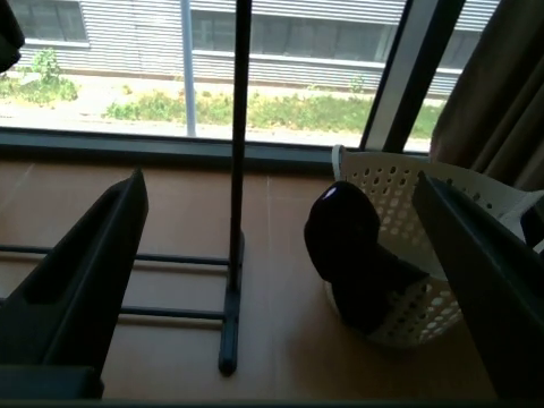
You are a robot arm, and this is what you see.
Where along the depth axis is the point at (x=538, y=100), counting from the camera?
The point at (x=538, y=100) sits 0.857 m from the camera.
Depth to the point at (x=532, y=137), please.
The point at (x=532, y=137) is at a depth of 0.929 m.
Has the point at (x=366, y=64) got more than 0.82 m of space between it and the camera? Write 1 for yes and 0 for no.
1
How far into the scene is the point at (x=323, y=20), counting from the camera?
From where the picture was taken, the point at (x=323, y=20) is about 1.051 m away.
